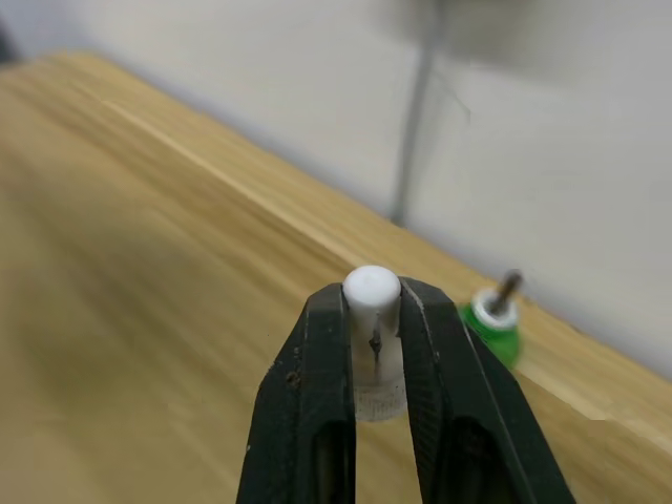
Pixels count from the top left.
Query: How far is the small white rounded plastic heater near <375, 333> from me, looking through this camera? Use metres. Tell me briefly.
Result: Around 0.094m.
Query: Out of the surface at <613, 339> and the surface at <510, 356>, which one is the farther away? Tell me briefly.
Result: Probably the surface at <613, 339>.
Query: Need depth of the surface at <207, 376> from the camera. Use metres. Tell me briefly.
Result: Estimated at 0.220m.
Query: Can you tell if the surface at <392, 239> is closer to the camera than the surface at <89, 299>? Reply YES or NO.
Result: NO.
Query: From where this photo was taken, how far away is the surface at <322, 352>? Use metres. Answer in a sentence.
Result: It's 0.069m away.
